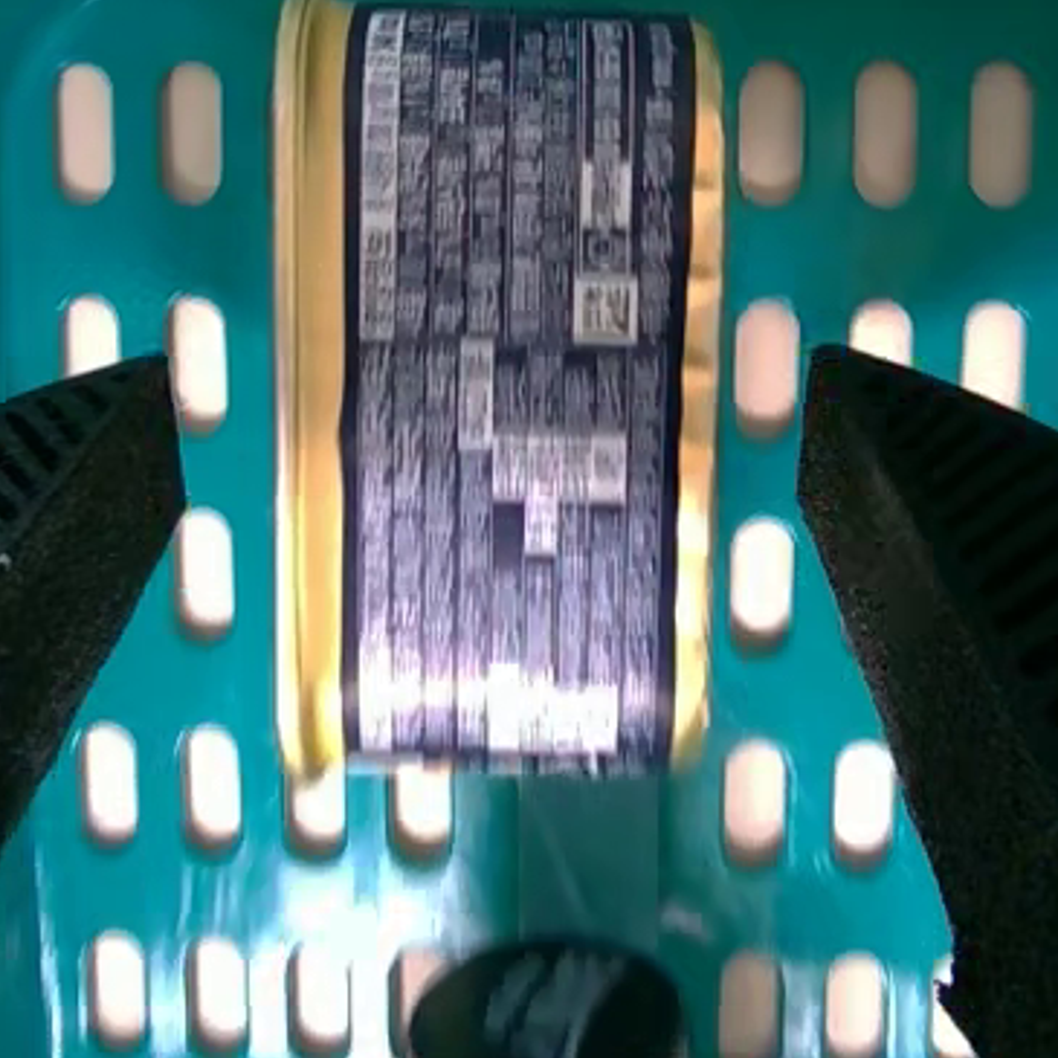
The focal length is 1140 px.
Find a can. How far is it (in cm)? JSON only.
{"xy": [500, 178], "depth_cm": 12.8}
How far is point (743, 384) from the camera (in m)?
0.184
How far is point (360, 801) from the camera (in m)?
0.194
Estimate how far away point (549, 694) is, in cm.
13.3
